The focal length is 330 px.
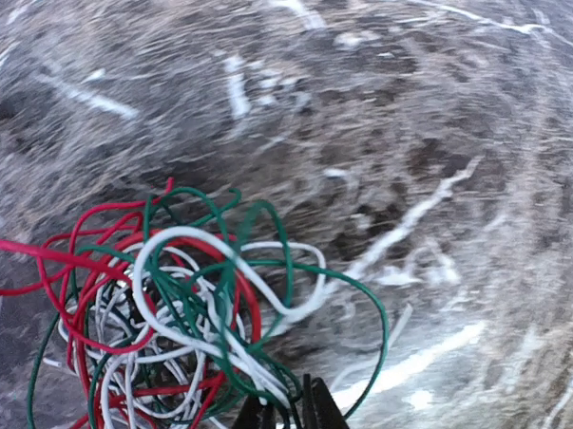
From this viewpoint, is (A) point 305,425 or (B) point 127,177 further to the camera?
(B) point 127,177

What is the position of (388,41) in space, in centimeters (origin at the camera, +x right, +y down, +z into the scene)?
(6.0, -10.3, 16.8)

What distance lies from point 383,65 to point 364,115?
3.7cm

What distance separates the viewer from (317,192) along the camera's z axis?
0.15 metres

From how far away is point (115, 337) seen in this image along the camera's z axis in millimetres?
120

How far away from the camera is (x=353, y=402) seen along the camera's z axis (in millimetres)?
128

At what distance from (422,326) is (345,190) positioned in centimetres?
7.4

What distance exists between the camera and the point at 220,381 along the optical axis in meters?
0.11

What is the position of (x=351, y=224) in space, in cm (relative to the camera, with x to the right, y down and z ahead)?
(2.9, 0.4, 14.4)

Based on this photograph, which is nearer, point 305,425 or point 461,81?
point 305,425

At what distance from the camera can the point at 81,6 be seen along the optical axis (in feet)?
0.53

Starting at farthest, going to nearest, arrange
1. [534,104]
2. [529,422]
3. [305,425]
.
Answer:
1. [534,104]
2. [529,422]
3. [305,425]

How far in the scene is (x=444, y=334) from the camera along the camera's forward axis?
5.42 inches

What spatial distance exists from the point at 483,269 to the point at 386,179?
7.0cm

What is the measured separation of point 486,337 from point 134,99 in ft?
0.72

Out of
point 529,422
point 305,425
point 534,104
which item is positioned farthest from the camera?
point 534,104

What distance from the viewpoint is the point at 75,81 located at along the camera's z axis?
14.8 centimetres

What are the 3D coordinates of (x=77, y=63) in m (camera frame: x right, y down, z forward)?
(-0.123, -0.090, 0.151)

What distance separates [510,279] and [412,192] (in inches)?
2.99

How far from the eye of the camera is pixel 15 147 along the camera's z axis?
0.453 ft

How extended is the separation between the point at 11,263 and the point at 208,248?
0.378 feet

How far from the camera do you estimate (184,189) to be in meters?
0.14

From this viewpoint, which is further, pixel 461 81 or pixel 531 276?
pixel 461 81
